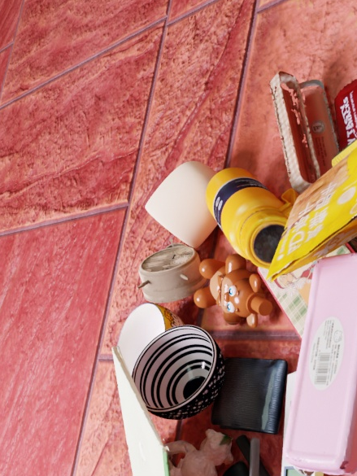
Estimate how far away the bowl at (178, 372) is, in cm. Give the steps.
Endpoints: (178, 326), (178, 419)
Real size ≈ 11.7 cm
Size in the image = 419 - 326 = 93 px
Focal length ≈ 750 px
Distance from the camera = focal length * real size / size in the image = 750 * 11.7 / 93 = 94.4 cm
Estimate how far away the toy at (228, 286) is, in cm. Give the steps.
Endpoints: (193, 301), (271, 301)
Real size ≈ 9.8 cm
Size in the image = 271 - 193 = 78 px
Distance from the camera = focal length * real size / size in the image = 750 * 9.8 / 78 = 94.2 cm
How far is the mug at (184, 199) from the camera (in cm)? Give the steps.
Endpoints: (214, 170), (168, 231)
Real size ≈ 10.7 cm
Size in the image = sqrt((214 - 168)^2 + (231 - 170)^2) = 76 px
Distance from the camera = focal length * real size / size in the image = 750 * 10.7 / 76 = 105.6 cm
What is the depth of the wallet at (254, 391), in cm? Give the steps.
Endpoints: (213, 404), (284, 404)
Real size ≈ 8.7 cm
Size in the image = 284 - 213 = 71 px
Distance from the camera = focal length * real size / size in the image = 750 * 8.7 / 71 = 91.9 cm
